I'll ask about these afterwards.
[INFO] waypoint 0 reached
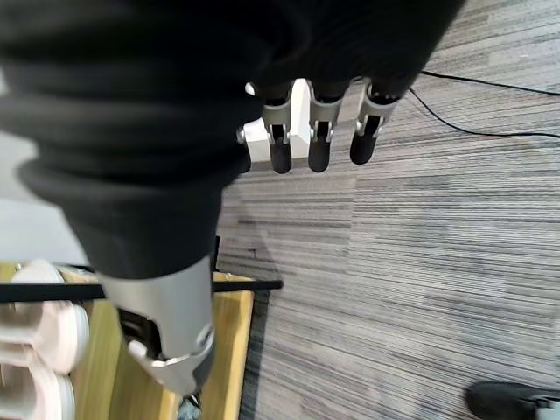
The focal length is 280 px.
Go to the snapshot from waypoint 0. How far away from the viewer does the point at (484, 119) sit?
~21.3 inches
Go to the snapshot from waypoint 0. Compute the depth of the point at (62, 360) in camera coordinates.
~14.0 inches
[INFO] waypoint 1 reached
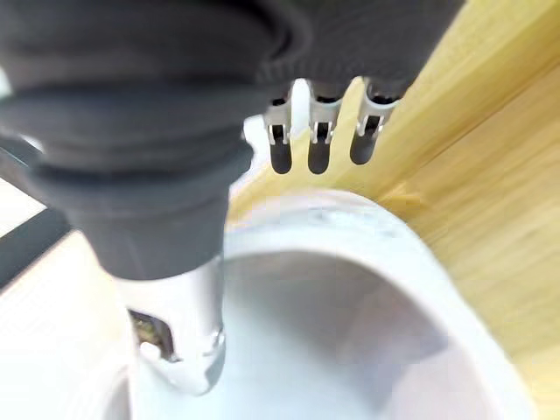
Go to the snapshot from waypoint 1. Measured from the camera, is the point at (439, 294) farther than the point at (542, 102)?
no
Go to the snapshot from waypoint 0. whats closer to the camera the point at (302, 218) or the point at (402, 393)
the point at (402, 393)
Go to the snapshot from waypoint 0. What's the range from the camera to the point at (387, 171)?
~24.8 inches
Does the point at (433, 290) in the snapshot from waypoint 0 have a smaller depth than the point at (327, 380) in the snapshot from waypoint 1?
no
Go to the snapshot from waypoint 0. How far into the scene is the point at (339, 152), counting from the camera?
~27.5 inches
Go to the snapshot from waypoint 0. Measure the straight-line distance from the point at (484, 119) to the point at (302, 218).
~16.8 inches
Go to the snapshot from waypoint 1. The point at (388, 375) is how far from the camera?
~4.9 inches
